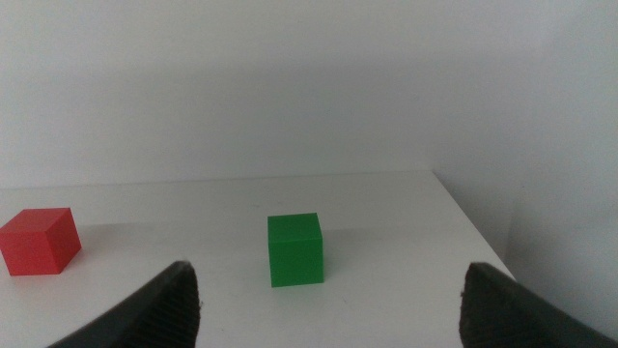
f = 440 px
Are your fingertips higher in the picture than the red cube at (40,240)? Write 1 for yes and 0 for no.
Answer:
0.
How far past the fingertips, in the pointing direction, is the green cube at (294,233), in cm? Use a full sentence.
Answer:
Along the gripper's pointing direction, the green cube at (294,233) lies ahead of the fingertips by 26.0 centimeters.
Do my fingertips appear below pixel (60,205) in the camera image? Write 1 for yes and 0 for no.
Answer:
1.
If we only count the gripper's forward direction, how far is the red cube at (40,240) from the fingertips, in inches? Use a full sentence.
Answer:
Looking down the gripper's axis, the fingertips are behind the red cube at (40,240) by 10.9 inches.
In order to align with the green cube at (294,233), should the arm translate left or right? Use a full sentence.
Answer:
From the hand's current position, the green cube at (294,233) is to the left.
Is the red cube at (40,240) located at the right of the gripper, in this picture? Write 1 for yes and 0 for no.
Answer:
0
